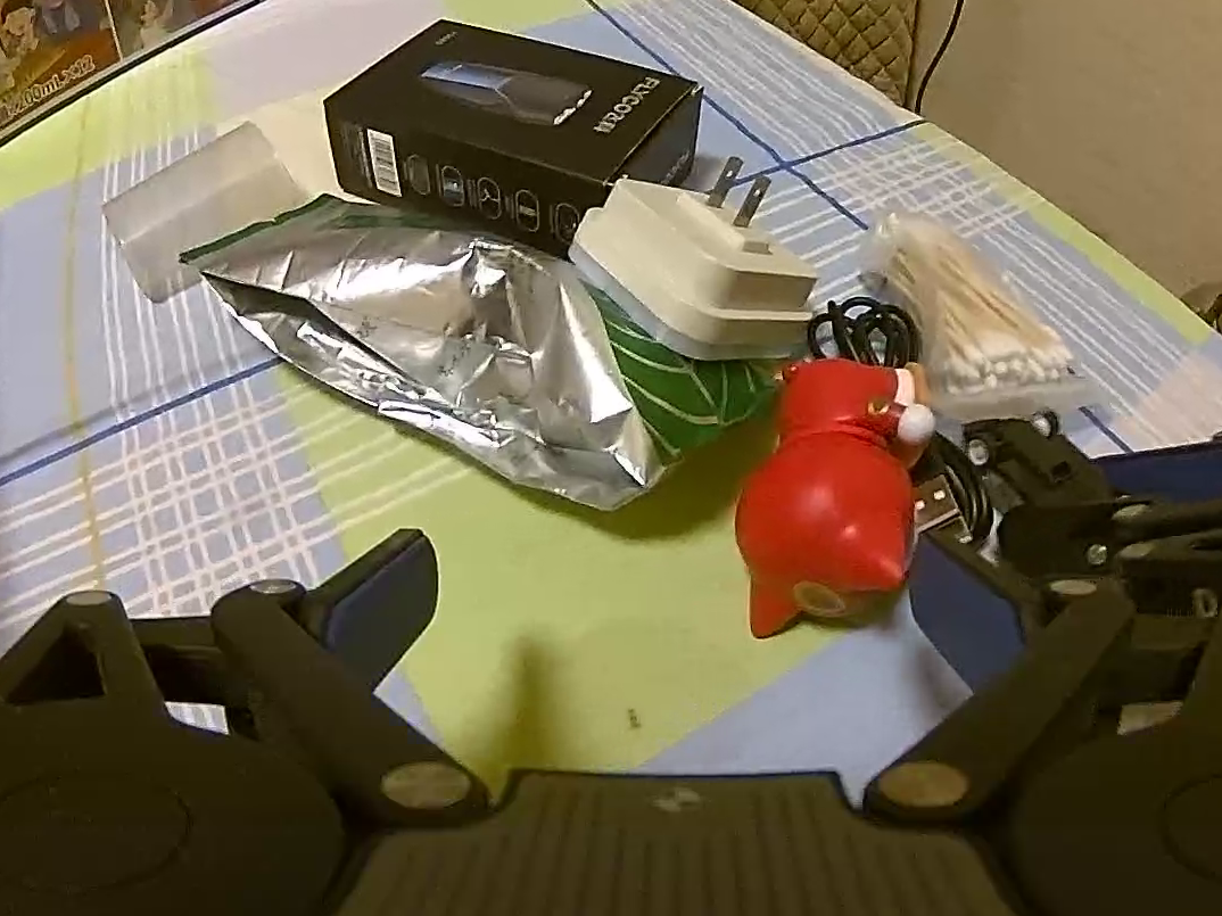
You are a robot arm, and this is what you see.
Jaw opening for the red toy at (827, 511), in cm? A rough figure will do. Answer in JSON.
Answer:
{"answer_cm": 4}
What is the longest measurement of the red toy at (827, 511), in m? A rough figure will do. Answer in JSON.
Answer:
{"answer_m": 0.07}
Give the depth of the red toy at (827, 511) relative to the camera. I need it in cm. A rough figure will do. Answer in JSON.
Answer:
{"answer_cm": 19}
